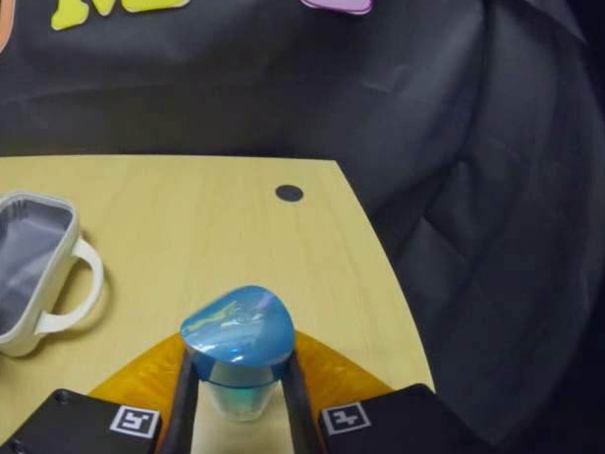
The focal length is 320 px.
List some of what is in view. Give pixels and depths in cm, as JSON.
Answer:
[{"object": "blue cap", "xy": [237, 336], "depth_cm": 10.4}, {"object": "wooden table", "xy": [218, 243], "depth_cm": 46.5}, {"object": "suitcase", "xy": [26, 261], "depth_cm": 33.3}]

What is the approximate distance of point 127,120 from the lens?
565 millimetres

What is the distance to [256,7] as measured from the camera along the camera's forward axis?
42.9cm

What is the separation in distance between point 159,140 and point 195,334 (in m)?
0.640

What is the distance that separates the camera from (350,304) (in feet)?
1.375

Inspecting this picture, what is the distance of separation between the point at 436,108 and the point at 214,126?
54.2 centimetres

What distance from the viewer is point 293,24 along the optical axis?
1.536 feet

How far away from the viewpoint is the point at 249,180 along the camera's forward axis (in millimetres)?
609

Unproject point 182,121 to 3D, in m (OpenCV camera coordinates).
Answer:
(-0.253, -0.255, 0.590)

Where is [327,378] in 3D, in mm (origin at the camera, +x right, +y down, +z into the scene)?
(12, 61, 99)

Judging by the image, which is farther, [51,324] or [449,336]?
[449,336]

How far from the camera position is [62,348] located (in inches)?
10.54

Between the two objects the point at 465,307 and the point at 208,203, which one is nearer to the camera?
the point at 208,203

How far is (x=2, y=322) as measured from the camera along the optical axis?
0.245m

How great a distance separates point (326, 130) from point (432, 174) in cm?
36.8

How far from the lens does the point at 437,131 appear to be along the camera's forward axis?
2.382 ft

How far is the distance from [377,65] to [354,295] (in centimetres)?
52.1
